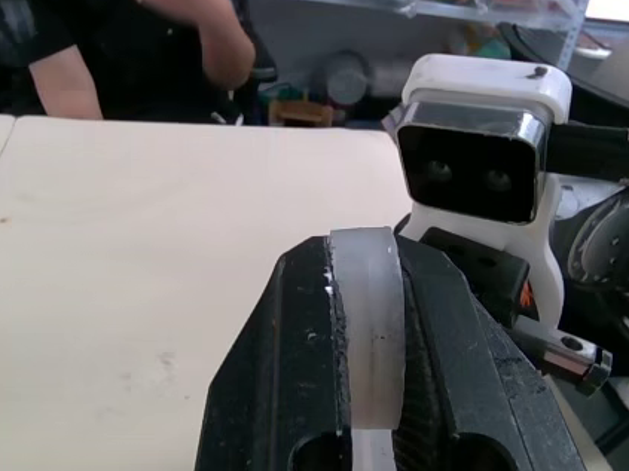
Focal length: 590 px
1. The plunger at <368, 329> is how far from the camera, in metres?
0.078m
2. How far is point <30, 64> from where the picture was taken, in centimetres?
80.6cm
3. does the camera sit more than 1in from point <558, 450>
yes
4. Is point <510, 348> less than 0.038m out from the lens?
no
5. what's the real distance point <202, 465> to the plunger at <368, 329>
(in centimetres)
2.8cm
